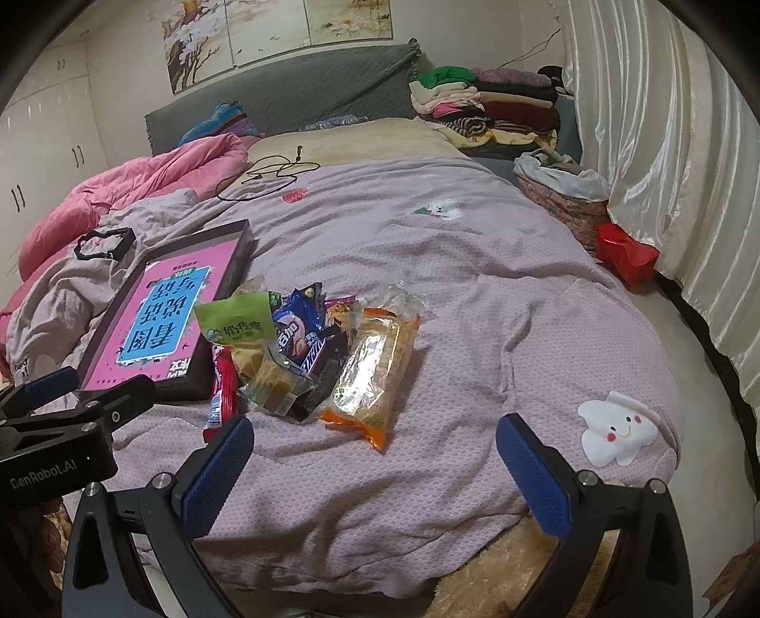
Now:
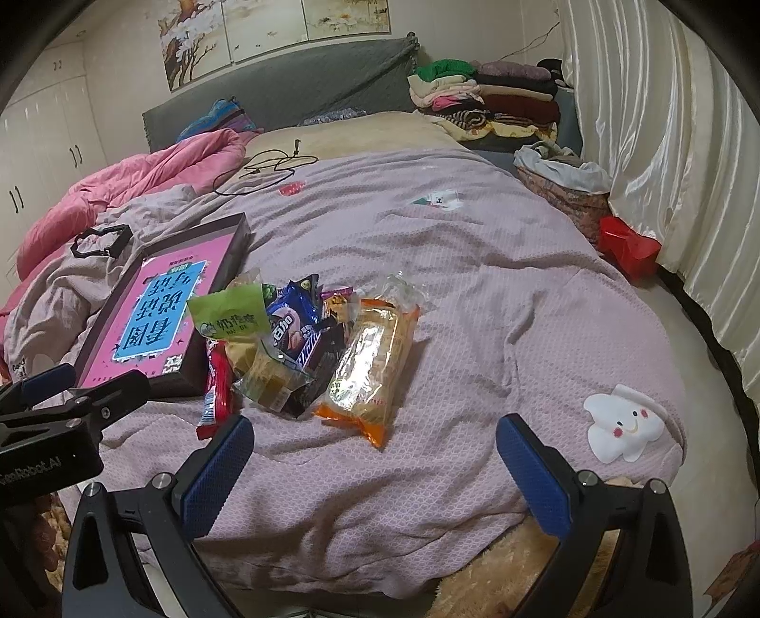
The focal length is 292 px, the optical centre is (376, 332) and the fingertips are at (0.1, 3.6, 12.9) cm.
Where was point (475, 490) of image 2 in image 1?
[472, 492]
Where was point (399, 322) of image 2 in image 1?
[400, 331]
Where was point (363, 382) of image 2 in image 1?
[366, 388]
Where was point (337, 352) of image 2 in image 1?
[341, 359]
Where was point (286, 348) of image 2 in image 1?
[291, 354]
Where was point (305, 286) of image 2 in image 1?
[309, 294]
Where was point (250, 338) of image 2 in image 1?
[256, 344]
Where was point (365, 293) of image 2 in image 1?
[368, 301]
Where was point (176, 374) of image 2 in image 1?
[182, 378]
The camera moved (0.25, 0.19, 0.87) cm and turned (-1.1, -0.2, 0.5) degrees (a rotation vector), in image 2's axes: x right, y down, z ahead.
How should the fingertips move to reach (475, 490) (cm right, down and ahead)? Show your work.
Match in image 1: (472, 492)
Lens distortion: too large to triangulate
Depth ≈ 15.7 cm
Right of the camera ≈ 6.2 cm
Down from the camera ≈ 10.0 cm
From the fingertips = (right, down, depth) − fingertips = (6.2, 10.0, 15.7) − (0.1, 3.6, 12.9) = (6.1, 6.4, 2.8) cm
Between the fingers? no
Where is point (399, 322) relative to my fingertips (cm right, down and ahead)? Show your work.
Match in image 1: (400, 331)
Lens distortion: small
With the camera's turn undone = (400, 331) rotated by (1.1, 0.2, -0.5) degrees = (401, 325)
Shift in y = 325 − 322 = 3 px, too small to triangulate
Depth ≈ 20.8 cm
Right of the camera = (x − centre x) × depth ÷ focal length = (399 − 376) × 20.8 ÷ 292 = 1.6 cm
Down from the camera = (y − centre y) × depth ÷ focal length = (322 − 332) × 20.8 ÷ 292 = -0.7 cm
From the fingertips = (right, down, depth) − fingertips = (1.6, -0.7, 20.8) − (0.1, 3.6, 12.9) = (1.5, -4.3, 7.9) cm
Between the fingers? no
